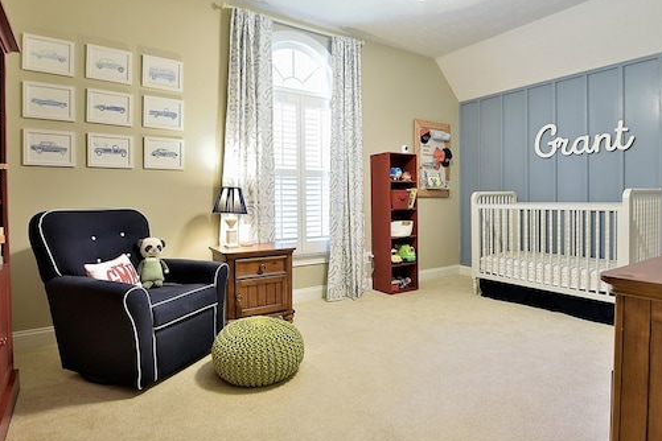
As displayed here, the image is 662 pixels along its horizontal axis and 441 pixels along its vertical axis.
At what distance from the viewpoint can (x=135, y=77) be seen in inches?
114

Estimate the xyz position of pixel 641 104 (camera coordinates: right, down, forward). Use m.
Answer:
(2.81, -1.05, 3.52)

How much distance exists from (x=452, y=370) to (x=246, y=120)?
241 centimetres

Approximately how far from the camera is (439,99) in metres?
4.81

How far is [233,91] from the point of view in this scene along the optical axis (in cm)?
321

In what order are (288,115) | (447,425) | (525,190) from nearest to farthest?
(447,425), (288,115), (525,190)

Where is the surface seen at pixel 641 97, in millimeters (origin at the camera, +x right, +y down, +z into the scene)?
(2805, -1122, 3508)

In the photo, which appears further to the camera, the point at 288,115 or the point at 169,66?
the point at 288,115

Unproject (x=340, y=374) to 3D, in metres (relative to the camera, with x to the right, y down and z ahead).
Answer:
(0.05, 0.85, 2.25)

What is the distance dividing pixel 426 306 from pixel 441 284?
38.4 inches

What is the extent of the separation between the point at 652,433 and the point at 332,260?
3.07 metres

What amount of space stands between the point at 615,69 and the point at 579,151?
80 centimetres

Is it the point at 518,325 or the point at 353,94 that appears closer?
the point at 518,325

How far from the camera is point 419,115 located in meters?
4.61

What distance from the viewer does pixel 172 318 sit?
7.08 feet

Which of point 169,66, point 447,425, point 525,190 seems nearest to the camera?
point 447,425

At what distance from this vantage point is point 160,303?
6.94ft

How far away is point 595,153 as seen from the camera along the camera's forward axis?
3.84 m

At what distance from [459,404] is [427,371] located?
36cm

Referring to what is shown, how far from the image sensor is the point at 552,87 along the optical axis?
409cm

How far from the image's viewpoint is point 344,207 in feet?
12.7

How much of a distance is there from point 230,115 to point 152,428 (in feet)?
7.54
